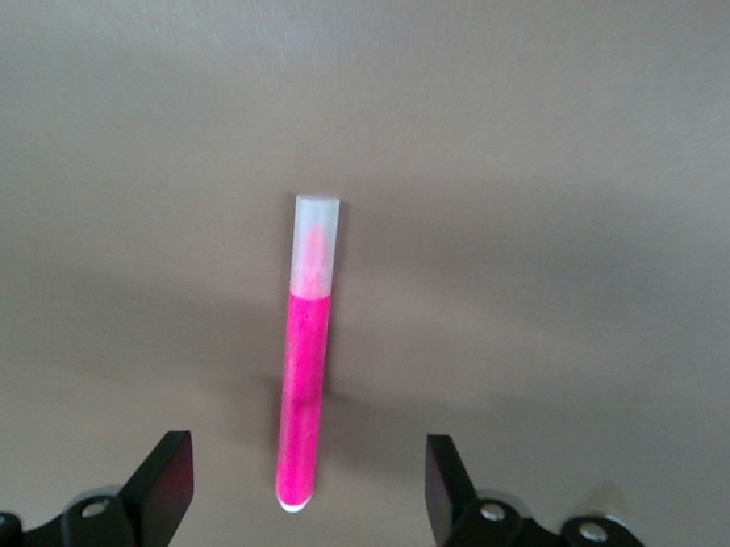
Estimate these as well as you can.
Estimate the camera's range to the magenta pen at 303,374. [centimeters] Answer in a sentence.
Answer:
The estimated depth of the magenta pen at 303,374 from the camera is 19.5 centimeters.
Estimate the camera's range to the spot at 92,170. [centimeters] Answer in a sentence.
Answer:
The estimated depth of the spot at 92,170 from the camera is 18.4 centimeters.
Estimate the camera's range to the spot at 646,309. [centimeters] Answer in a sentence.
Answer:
The estimated depth of the spot at 646,309 from the camera is 19.2 centimeters.
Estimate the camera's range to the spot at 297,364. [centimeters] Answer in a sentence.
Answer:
The estimated depth of the spot at 297,364 from the camera is 19.4 centimeters.
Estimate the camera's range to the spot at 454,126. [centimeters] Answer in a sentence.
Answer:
The estimated depth of the spot at 454,126 from the camera is 17.5 centimeters.
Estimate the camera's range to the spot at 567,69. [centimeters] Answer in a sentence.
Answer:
The estimated depth of the spot at 567,69 from the camera is 16.8 centimeters.
